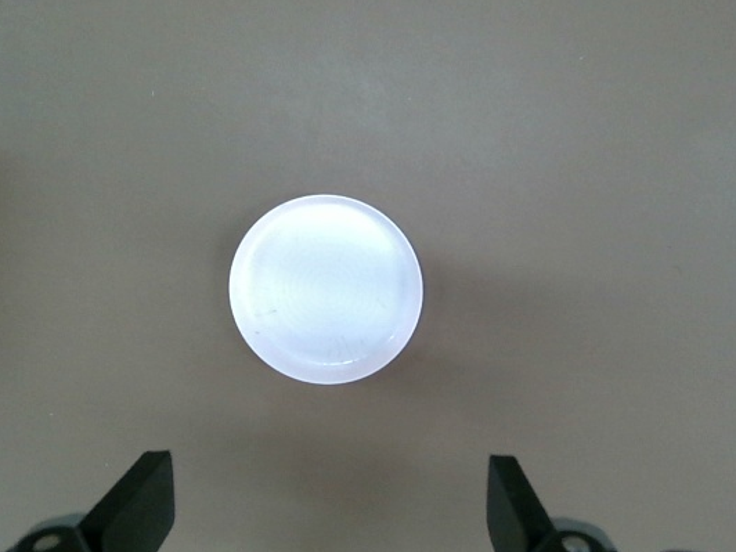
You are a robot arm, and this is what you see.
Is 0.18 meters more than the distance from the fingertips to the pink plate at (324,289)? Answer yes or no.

No

